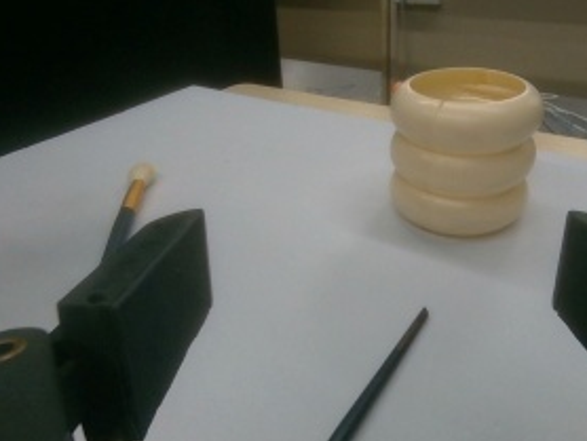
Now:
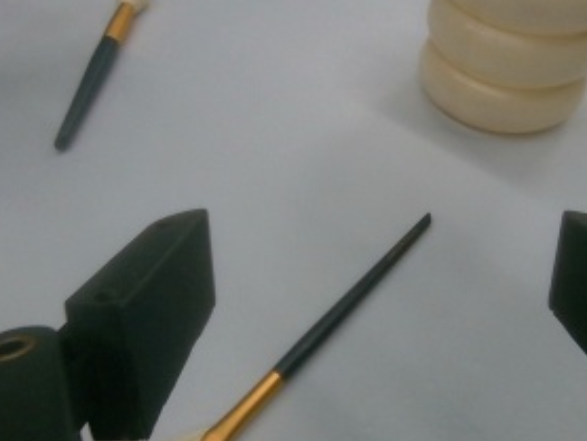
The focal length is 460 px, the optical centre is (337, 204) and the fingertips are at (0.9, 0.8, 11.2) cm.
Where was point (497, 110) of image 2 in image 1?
[461, 217]
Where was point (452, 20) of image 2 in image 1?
[411, 154]
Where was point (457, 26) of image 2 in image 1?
[415, 158]
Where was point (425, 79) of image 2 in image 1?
[397, 203]
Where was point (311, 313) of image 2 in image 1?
[339, 407]
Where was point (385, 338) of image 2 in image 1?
[409, 418]
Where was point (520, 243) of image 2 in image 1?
[506, 320]
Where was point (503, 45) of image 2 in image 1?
[454, 166]
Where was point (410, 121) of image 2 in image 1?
[391, 238]
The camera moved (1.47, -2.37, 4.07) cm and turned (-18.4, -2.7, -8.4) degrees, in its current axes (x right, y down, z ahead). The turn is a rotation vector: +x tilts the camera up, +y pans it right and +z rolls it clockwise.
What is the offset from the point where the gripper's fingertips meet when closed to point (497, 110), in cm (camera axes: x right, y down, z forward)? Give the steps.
In image 1: (461, 217)
Lens distortion: small
Corrected for the turn = (461, 217) rotated by (18.4, 2.7, 8.4) degrees = (498, 86)
Disparity in y = 86 - 110 = -24 px
Pixels from centre = 86 - 204 = -118 px
Depth = (focal length * move down - pixels from centre * move ahead) / disparity = (460 * (-2.37) - (-118) * 4.07) / (-24) = (-1090.2 - (-480.26)) / (-24) = -609.94 / (-24) = 25.4 cm
Right of the camera = (x - centre x) * depth / focal length = (497 - 337) * 25.4 / 460 = 8.8 cm
Down from the camera = (y - centre y) * depth / focal length = (110 - 204) * 25.4 / 460 = -5.2 cm
From the fingertips = (right, down, depth) - fingertips = (8.8, -5.2, 25.4) - (0.9, 0.8, 11.2) = (7.9, -6.0, 14.2) cm
Between the fingers? no
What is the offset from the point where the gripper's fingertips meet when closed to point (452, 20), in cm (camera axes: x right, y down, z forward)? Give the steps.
In image 1: (411, 154)
Lens distortion: small, but the parallax is too slight for a reliable depth
Depth by eye ~ 24.6 cm
Right of the camera ~ 6.2 cm
Down from the camera ~ -10.0 cm
From the fingertips = (right, down, depth) - fingertips = (6.2, -10.0, 24.6) - (0.9, 0.8, 11.2) = (5.3, -10.8, 13.4) cm
Between the fingers? no
